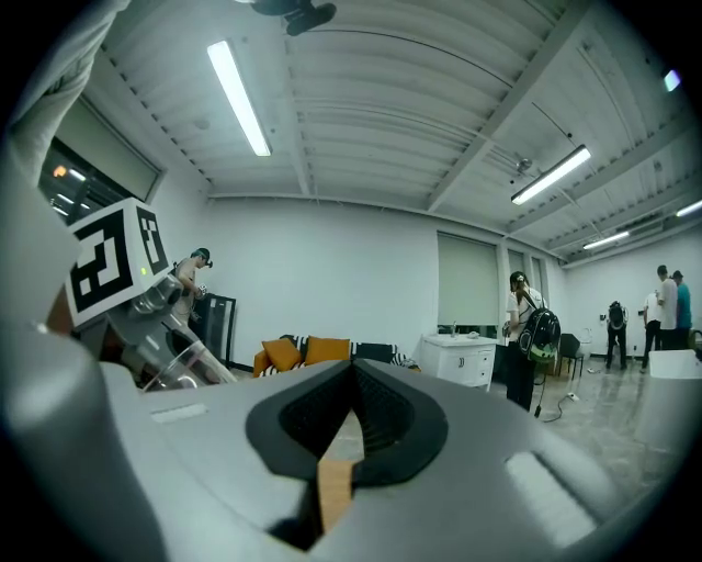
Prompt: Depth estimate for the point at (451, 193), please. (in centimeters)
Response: 211.5

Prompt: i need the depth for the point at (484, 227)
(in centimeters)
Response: 246.2

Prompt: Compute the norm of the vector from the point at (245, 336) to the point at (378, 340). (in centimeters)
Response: 190.2

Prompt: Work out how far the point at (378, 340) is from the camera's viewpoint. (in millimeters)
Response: 2185

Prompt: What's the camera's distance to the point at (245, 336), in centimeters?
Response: 205.4

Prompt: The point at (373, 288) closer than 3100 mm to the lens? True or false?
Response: true

